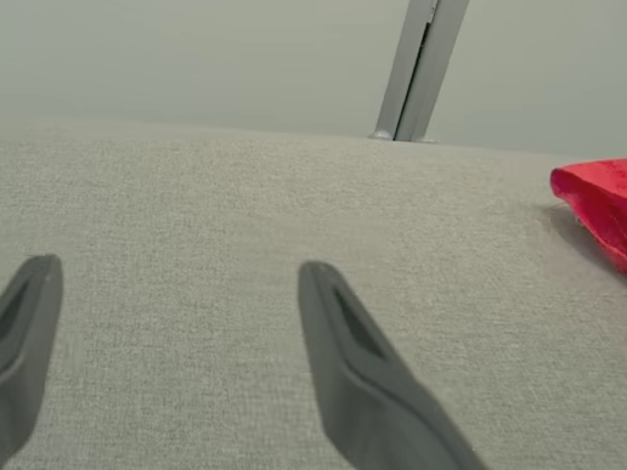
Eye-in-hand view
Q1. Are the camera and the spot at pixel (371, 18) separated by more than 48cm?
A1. Yes

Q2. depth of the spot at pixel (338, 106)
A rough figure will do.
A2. 91cm

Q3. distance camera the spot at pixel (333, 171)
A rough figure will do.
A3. 45cm

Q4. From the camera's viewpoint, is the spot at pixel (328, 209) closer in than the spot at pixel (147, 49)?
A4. Yes

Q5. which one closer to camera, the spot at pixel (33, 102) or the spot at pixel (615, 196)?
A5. The spot at pixel (615, 196)

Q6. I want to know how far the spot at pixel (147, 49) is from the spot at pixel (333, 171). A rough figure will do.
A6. 48cm

